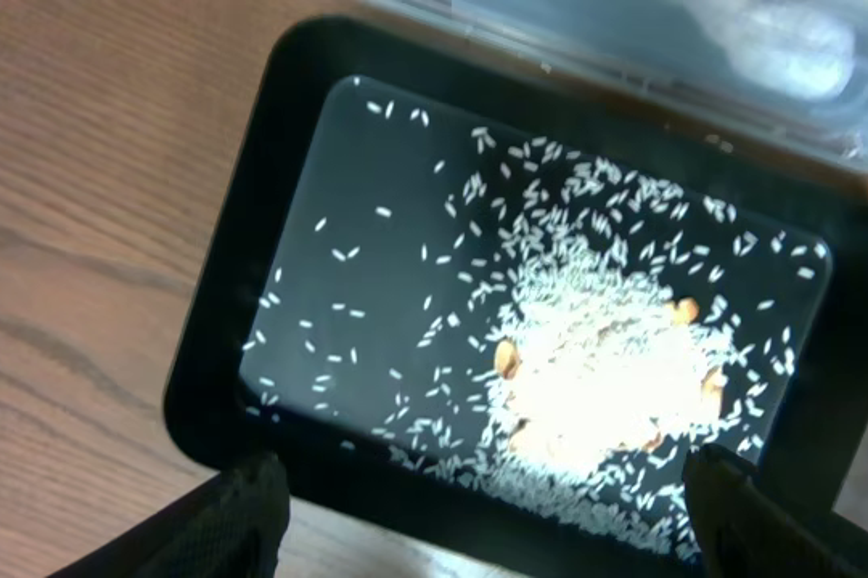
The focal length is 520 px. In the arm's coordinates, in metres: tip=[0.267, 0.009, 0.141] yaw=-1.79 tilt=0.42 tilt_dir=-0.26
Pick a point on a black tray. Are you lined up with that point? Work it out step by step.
Black tray: pixel (333, 48)
Going straight down, the gripper lands at: (474, 349)
Error right in the picture ≈ -0.060 m
Error up in the picture ≈ 0.129 m
Picture right, in the arm's axes = (cos(yaw), sin(yaw)) = (cos(-1.79), sin(-1.79)) = (-0.217, -0.976)
Picture up, in the arm's axes = (-sin(yaw), cos(yaw)) = (0.976, -0.217)
Move = error right · picture right + error up · picture up = -0.060 · (-0.217, -0.976) + 0.129 · (0.976, -0.217) = (0.139, 0.031) m
Target = tip + move = (0.267, 0.009) + (0.139, 0.031) = (0.406, 0.040) m
Distance to move = √(0.139² + 0.031²) = 0.142 m
Lined up (within 0.02 m)? 0.142 ≥ 0.02, so no
